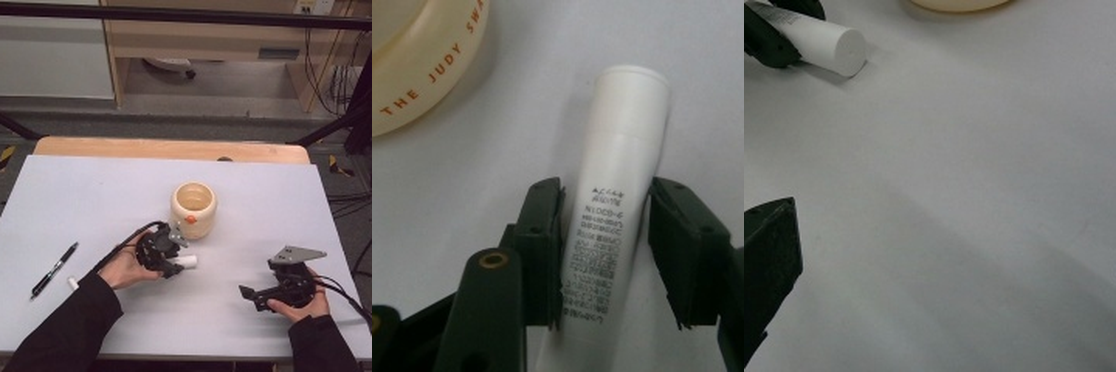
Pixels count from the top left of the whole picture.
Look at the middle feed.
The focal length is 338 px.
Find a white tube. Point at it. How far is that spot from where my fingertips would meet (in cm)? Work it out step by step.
Where the fingertips would meet: at (599, 208), depth ≈ 11.4 cm
White tube: at (613, 225), depth ≈ 8.1 cm
Forward = object depth - fingertip depth = 8.1 - 11.4 = -3.3 cm
Right of the fingertips ≈ 0.1 cm
Down from the fingertips ≈ 0.2 cm
Total distance = √(forward² + right² + down²) = √((-3.3)² + 0.1² + 0.2²) = 3.3 cm
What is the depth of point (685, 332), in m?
0.104
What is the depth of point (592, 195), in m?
0.082
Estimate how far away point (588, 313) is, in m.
0.081
